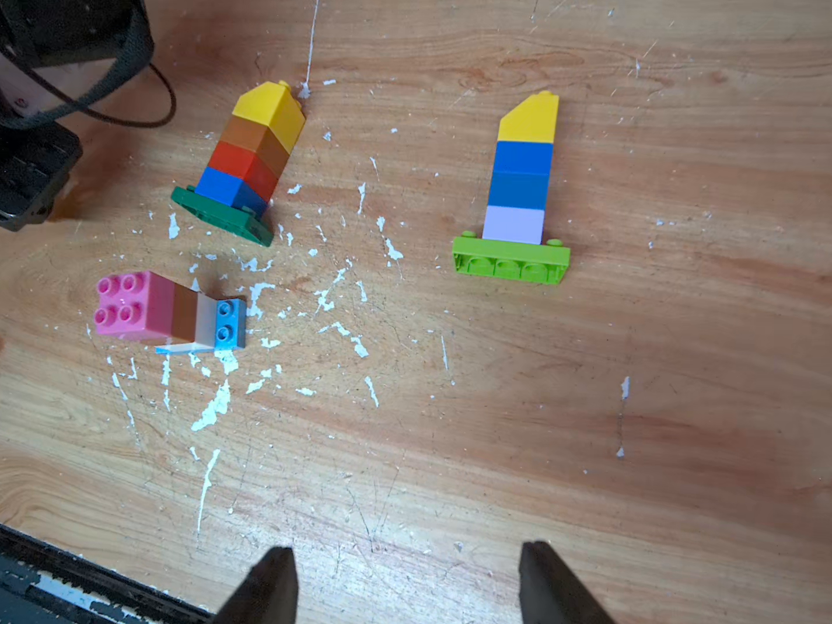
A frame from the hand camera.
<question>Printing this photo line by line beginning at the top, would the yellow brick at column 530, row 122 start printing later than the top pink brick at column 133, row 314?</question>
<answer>no</answer>
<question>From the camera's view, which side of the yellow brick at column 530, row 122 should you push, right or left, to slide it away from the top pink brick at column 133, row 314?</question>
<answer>left</answer>
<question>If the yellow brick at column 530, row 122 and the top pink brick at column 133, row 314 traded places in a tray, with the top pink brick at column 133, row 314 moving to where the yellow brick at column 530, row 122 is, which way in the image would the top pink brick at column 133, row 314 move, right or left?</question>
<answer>right</answer>
